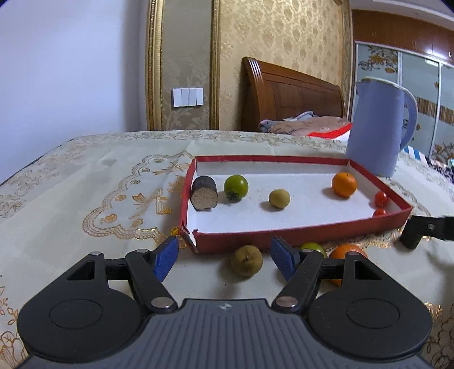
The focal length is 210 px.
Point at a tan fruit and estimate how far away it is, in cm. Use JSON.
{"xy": [279, 199], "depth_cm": 27.2}
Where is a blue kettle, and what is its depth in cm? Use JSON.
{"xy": [377, 127], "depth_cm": 38.3}
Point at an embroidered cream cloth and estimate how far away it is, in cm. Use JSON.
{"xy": [85, 198], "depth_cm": 28.3}
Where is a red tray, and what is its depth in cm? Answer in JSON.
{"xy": [298, 236], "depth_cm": 19.9}
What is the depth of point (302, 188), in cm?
33.3
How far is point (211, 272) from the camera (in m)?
0.18
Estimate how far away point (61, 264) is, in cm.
16.6
